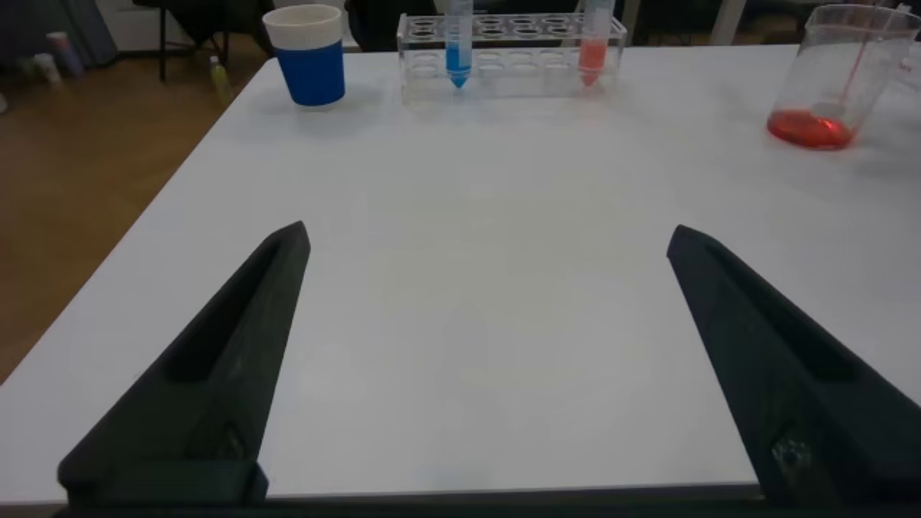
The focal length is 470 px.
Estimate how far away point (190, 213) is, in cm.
37.0
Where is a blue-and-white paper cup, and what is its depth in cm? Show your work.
Pixel: (302, 26)
Opposite edges: (277, 56), (341, 54)
Size in pixels = sqrt((341 - 277)**2 + (56 - 54)**2) = 64 px
True size ~ 6.4 cm
Depth = focal length * true size / size in pixels = 470 * 6.4 / 64 = 47.0 cm
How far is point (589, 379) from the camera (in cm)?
25.4
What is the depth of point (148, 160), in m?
1.858
